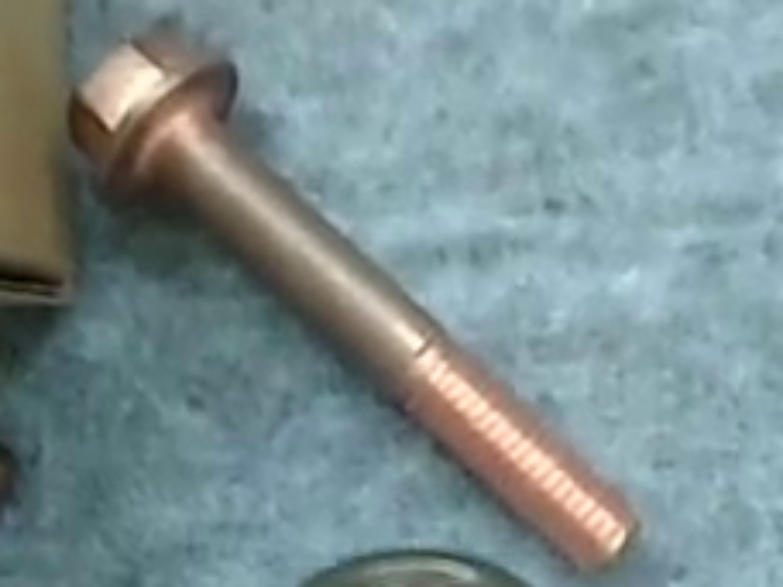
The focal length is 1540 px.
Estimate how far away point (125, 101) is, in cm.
16.1
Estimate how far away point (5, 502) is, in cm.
18.1
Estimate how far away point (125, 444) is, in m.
0.18
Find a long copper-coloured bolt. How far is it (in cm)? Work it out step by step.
Pixel: (152, 111)
Opposite edges: (105, 59), (525, 521)
Size in the image = √((525 − 105)² + (521 − 59)²) = 624 px
True size ≈ 6.6 cm
Distance = focal length × true size ÷ size in the image = 1540 × 6.6 ÷ 624 = 16.3 cm
